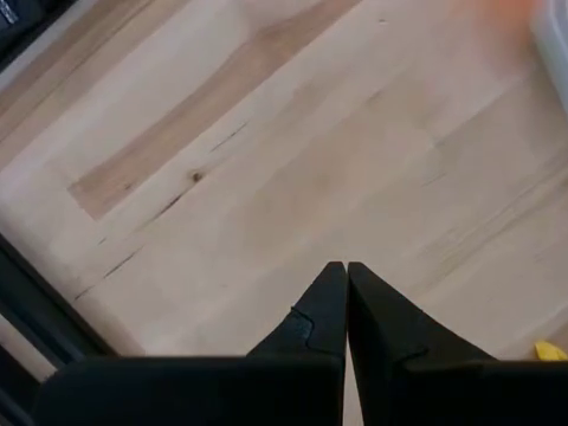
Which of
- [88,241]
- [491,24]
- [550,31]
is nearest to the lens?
[550,31]

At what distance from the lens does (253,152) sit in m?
0.218

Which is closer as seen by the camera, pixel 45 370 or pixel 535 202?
pixel 535 202

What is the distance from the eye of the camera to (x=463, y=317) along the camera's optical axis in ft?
0.741

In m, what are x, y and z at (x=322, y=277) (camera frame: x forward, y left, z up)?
(0.093, -0.010, -0.016)

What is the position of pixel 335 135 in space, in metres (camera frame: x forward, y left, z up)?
(0.213, -0.029, 0.043)

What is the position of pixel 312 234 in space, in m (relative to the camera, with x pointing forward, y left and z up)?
(0.224, -0.017, -0.013)

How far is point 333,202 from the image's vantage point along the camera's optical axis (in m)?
0.220

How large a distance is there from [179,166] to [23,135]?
0.289 feet

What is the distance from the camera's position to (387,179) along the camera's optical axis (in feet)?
0.705

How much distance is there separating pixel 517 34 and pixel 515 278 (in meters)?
0.139

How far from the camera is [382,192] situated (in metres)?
0.216

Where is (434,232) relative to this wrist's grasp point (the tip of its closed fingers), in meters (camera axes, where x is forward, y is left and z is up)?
(0.110, -0.070, 0.009)

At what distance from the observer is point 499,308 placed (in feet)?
0.732

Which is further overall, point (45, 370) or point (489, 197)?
point (45, 370)

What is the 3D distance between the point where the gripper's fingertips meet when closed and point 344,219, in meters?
0.115

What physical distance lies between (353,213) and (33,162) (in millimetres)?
184

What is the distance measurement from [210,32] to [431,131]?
132mm

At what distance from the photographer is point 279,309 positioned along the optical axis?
23.3cm

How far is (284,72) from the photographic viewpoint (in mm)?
209

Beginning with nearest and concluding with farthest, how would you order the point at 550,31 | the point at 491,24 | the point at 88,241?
the point at 550,31, the point at 491,24, the point at 88,241

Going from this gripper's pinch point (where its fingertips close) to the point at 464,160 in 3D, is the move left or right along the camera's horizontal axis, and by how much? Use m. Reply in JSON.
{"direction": "right", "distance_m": 0.084}

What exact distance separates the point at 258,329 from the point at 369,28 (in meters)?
0.184

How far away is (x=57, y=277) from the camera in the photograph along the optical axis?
239mm

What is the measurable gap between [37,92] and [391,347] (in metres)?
0.237

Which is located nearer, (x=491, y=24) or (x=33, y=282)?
(x=491, y=24)

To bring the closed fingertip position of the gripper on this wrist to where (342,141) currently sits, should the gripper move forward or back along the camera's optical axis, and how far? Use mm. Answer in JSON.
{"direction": "forward", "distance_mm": 105}
